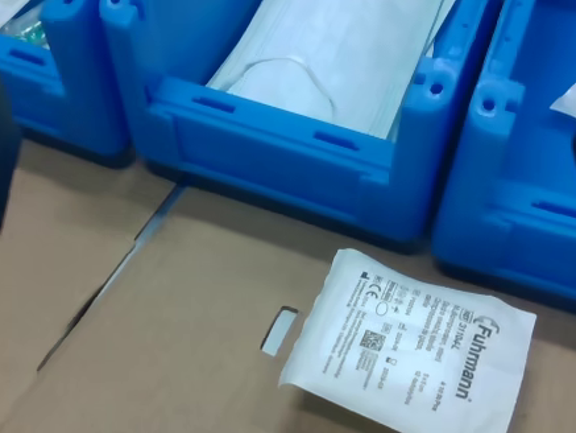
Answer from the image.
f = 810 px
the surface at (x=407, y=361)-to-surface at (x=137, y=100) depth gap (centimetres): 5.9
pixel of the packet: (x=413, y=353)
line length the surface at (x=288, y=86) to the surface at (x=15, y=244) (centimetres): 16.1
